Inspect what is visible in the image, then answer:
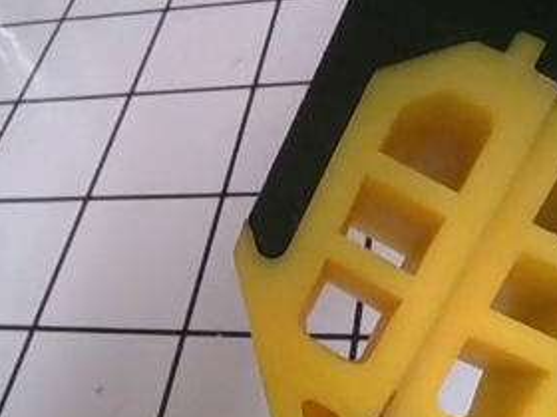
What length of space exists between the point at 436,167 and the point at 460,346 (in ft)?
0.08

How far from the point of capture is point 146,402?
17.05 inches

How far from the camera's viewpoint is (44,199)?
1.822 feet

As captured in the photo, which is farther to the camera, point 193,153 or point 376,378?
point 193,153

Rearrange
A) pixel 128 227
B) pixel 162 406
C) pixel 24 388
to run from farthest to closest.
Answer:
pixel 128 227 > pixel 24 388 > pixel 162 406

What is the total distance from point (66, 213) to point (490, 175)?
0.48 metres

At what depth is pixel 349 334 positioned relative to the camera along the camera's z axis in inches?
16.61

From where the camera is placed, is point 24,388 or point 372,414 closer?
point 372,414

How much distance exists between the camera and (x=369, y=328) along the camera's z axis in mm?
421

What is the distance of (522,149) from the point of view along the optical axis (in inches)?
3.54

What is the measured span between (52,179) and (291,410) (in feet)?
1.63

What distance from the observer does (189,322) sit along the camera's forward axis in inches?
17.98

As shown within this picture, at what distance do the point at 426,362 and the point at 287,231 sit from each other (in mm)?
23

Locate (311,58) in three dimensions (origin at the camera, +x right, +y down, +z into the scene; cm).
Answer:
(2.5, -10.9, 57.2)

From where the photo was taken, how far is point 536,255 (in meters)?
0.09

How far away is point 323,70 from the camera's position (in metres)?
0.09

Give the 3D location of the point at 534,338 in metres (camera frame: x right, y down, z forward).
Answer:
(0.031, 0.016, 0.092)

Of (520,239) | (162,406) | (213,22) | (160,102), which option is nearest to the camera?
(520,239)

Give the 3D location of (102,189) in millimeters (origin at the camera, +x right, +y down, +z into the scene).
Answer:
(-119, -13, 545)

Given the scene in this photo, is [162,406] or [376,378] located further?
[162,406]

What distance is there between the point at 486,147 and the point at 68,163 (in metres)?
0.51

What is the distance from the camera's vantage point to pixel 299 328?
0.10 m

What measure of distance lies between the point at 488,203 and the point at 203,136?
1.537 feet
